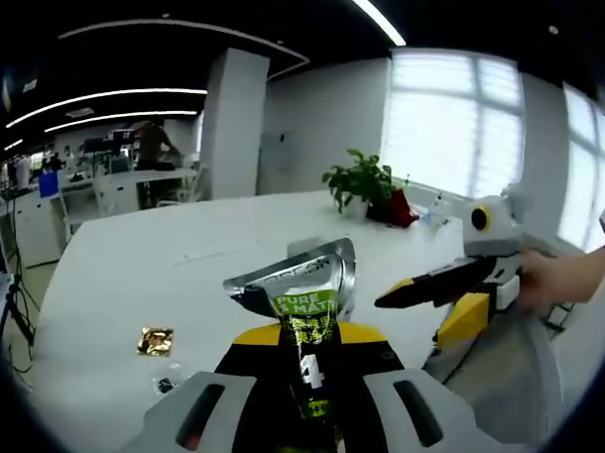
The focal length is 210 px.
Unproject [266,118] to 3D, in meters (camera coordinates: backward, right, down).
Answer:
(-3.665, -0.710, -2.100)

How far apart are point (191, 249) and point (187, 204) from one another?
21.54 inches

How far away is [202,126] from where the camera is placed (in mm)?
2741

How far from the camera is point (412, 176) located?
2193 millimetres

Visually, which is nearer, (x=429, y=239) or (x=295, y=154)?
(x=429, y=239)

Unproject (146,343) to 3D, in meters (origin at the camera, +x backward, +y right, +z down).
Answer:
(-0.242, -0.269, 0.200)

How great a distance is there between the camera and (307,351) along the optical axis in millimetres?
86

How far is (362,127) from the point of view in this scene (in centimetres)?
247.6

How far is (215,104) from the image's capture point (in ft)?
7.88

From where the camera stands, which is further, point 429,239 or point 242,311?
point 429,239

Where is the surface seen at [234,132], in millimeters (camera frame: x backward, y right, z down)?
(-2671, -971, -1340)

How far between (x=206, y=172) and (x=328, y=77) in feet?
7.76

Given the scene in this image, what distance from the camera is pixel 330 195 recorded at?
5.240ft

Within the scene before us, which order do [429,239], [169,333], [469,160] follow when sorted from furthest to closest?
[469,160] → [429,239] → [169,333]

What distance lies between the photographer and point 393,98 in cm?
211.0

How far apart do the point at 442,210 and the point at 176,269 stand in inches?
61.78

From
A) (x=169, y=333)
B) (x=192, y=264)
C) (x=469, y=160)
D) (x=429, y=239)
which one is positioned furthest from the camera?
(x=469, y=160)

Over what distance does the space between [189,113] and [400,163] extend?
18.342 ft

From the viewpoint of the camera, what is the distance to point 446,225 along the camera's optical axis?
1.20 m

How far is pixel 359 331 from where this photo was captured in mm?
86

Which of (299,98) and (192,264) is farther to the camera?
(299,98)

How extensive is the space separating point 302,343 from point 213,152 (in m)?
2.97

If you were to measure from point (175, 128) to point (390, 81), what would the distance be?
5.31 metres
